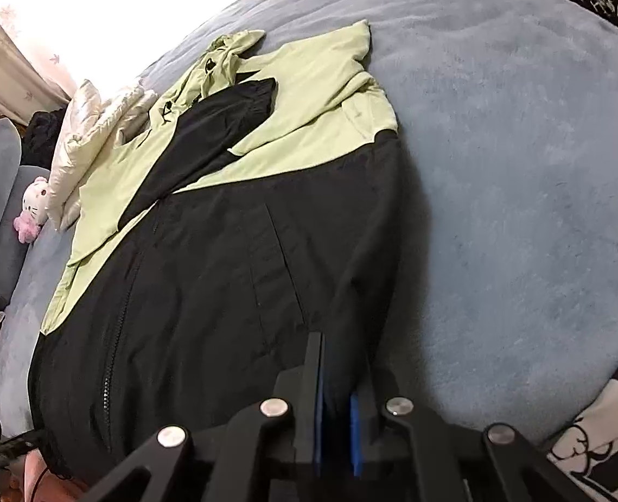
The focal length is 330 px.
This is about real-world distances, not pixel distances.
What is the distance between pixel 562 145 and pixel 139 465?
0.234 m

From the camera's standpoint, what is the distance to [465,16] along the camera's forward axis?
28.1 centimetres

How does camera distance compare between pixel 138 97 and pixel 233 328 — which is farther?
pixel 138 97

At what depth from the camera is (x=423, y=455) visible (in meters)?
0.059

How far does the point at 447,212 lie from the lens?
0.165m

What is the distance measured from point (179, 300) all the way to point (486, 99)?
274mm

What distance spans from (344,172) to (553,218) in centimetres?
13.7

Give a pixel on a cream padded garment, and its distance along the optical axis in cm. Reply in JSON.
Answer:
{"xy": [83, 137], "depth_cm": 51.6}

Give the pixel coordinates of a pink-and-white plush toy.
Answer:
(31, 207)

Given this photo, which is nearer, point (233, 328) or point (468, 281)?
point (468, 281)

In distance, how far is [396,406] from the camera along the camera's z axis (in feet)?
0.253

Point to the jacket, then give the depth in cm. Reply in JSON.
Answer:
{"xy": [235, 272], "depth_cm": 22.0}

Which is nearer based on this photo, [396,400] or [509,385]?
[396,400]

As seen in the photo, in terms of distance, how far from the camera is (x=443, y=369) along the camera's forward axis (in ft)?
0.397

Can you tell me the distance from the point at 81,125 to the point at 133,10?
38.30 inches

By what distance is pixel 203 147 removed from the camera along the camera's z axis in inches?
14.95

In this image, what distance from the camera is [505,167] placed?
0.162 meters

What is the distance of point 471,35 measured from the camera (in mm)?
254

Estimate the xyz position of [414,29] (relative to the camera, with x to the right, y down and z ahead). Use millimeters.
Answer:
(117, -259, 309)

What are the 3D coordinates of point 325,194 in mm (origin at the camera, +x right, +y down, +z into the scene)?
(11, -38, 220)
